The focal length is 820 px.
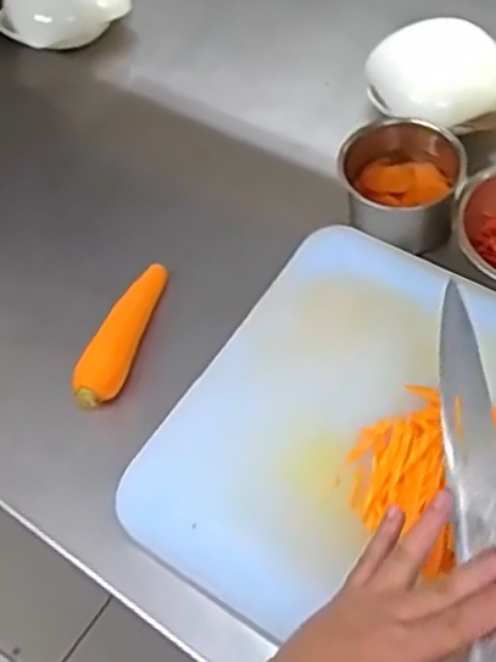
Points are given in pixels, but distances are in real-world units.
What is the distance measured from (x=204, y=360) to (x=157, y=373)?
45 mm

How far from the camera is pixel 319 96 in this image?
0.969 metres

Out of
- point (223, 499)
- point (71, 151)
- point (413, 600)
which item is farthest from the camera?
point (71, 151)

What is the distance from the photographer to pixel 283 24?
1.055 m

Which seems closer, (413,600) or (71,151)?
(413,600)

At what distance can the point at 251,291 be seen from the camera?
794 mm

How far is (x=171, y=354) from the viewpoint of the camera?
30.70 inches

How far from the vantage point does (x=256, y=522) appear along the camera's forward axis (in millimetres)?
676

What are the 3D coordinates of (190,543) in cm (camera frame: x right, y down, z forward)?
(-4.2, 16.0, 67.7)

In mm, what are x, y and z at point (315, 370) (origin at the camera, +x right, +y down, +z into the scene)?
(61, 32, 739)

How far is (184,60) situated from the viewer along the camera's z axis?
104.8 cm

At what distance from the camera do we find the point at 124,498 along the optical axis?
701mm

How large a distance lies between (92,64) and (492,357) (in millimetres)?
676

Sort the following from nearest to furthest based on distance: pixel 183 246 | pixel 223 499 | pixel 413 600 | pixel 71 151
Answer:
pixel 413 600
pixel 223 499
pixel 183 246
pixel 71 151

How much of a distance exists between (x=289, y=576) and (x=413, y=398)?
17.0 centimetres

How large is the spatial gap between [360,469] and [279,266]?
0.735ft

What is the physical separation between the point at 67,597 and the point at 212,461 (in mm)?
1000

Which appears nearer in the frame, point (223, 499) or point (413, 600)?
point (413, 600)

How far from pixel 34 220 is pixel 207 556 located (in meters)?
0.485

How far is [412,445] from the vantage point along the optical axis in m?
0.667

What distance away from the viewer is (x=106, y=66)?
107.1 centimetres

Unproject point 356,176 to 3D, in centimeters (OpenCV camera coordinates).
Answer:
(11.2, -16.0, 83.0)
